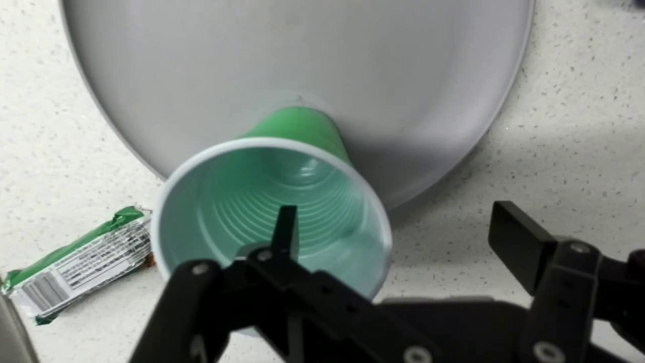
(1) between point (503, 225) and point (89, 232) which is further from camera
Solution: Point (89, 232).
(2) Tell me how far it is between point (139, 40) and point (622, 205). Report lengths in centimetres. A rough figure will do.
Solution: Approx. 35 cm.
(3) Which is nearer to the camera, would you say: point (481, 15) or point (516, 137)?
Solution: Point (481, 15).
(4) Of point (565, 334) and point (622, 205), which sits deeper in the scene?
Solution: Point (622, 205).
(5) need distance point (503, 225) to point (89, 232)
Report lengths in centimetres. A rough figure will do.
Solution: Approx. 28 cm.
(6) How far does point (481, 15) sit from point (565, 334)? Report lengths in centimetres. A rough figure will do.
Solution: Approx. 19 cm.
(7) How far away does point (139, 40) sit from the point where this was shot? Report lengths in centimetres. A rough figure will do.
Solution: Approx. 22 cm.
